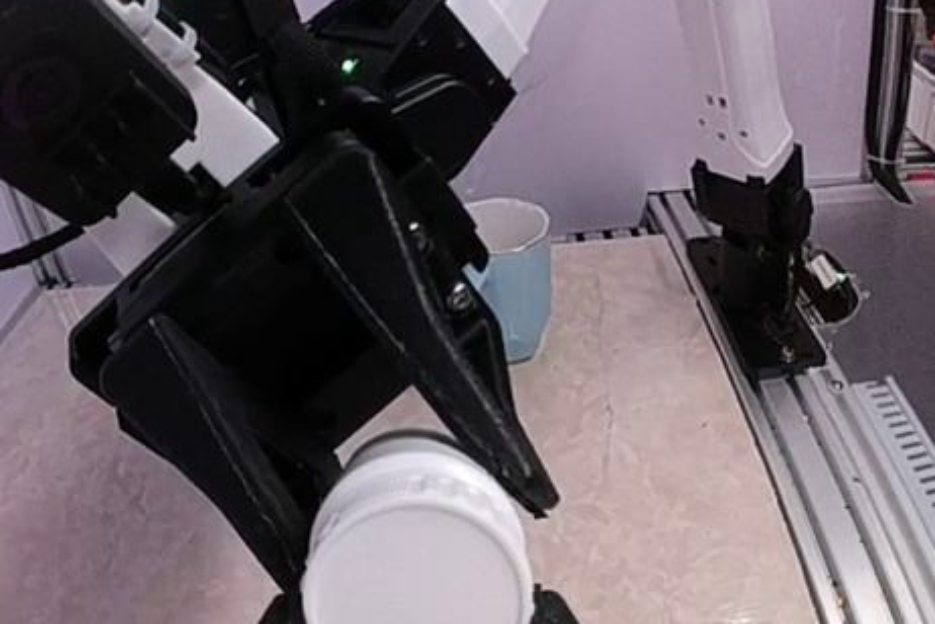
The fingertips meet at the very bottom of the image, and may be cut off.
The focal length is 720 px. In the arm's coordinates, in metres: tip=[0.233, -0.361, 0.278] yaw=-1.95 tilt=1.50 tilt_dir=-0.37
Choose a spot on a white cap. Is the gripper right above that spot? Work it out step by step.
White cap: pixel (415, 586)
Spot straight below the gripper: (415, 622)
Error right in the image ≈ 0.003 m
Error up in the image ≈ -0.007 m, after correcting for the viewing angle (in raw pixels, the point is above the landing spot)
Image right, in the arm's axes = (cos(yaw), sin(yaw)) = (cos(-1.95), sin(-1.95)) = (-0.370, -0.929)
Image up, in the arm's axes = (-sin(yaw), cos(yaw)) = (0.929, -0.370)
Move = error right · image right + error up · image up = 0.003 · (-0.370, -0.929) + (-0.007) · (0.929, -0.370) = (-0.008, 0.000) m
Target = tip + move = (0.233, -0.361) + (-0.008, 0.000) = (0.225, -0.361) m
Distance to move = √((-0.008)² + 0.000²) = 0.008 m
Lined up (within 0.02 m)? 0.008 < 0.02, so yes
